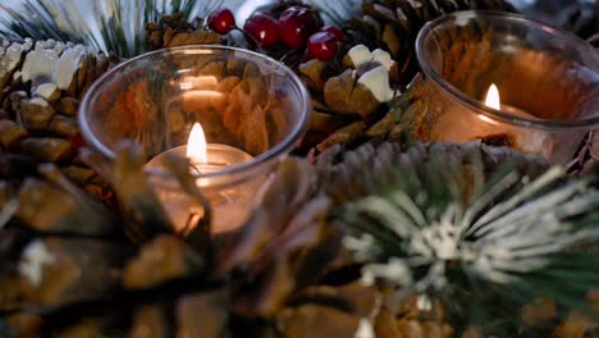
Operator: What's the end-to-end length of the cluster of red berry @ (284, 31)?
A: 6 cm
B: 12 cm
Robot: A: 6 cm
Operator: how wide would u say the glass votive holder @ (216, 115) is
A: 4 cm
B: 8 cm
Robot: B: 8 cm
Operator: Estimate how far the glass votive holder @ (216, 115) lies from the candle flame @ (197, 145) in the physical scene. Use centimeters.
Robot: 2 cm
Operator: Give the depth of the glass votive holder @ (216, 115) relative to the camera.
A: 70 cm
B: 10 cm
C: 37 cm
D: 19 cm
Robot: C: 37 cm
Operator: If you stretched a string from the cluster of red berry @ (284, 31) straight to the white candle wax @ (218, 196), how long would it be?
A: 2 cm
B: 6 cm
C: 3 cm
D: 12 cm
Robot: D: 12 cm
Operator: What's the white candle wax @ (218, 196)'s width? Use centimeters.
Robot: 3 cm
